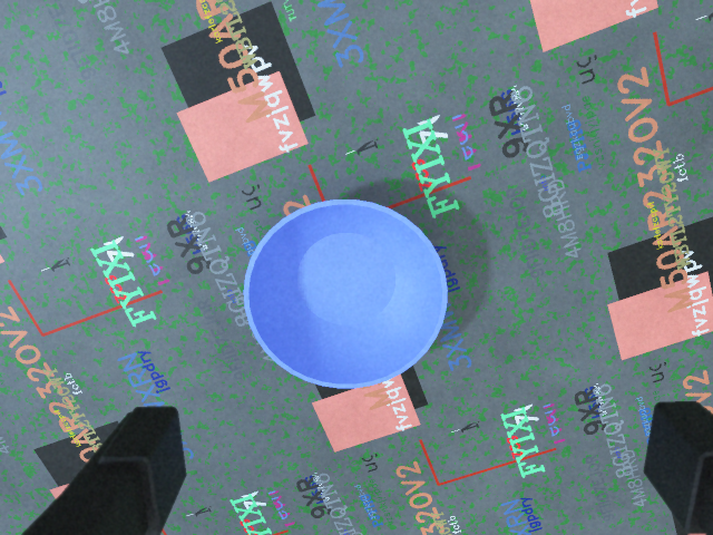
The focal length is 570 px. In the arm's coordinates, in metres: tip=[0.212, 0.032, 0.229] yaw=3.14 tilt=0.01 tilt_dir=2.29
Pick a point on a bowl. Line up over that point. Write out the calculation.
Bowl: at (345, 293)
Spot straight below the gripper: (378, 210)
Offset right in the image: about -0.020 m
Offset up in the image: about -0.062 m
Image right, in the arm's axes = (cos(yaw), sin(yaw)) = (cos(3.14), sin(3.14)) = (-1.000, 0.002)
Image up, in the arm's axes = (-sin(yaw), cos(yaw)) = (-0.002, -1.000)
Move = offset right * image right + offset up * image up = -0.020 * (-1.000, 0.002) + (-0.062) * (-0.002, -1.000) = (0.020, 0.062) m
New position = tip + move = (0.212, 0.032) + (0.020, 0.062) = (0.232, 0.094) m
Distance to move = sqrt(0.020^2 + 0.062^2) = 0.065 m
Lined up before the move (within 0.02 m)? 0.065 >= 0.02, so no
